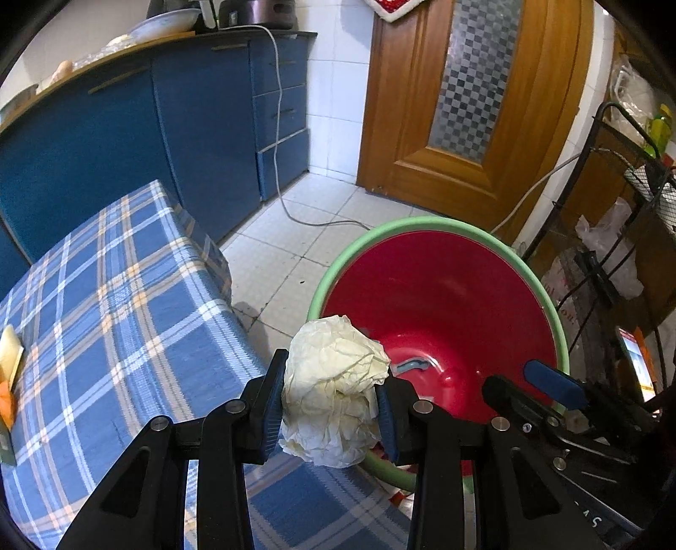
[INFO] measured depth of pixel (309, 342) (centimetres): 10
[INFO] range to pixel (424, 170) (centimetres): 101
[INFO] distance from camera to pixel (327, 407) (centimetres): 9
